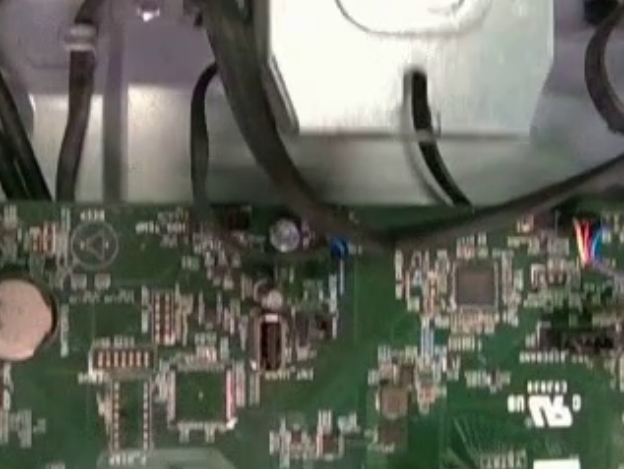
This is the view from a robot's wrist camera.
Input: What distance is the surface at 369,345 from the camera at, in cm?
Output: 22 cm
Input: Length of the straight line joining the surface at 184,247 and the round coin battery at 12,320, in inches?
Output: 2 in
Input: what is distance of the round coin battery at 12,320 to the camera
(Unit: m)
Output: 0.19 m
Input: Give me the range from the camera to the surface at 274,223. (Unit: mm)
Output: 210 mm
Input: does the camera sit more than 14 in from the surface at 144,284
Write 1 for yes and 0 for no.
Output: 0
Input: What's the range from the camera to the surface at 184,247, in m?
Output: 0.21 m
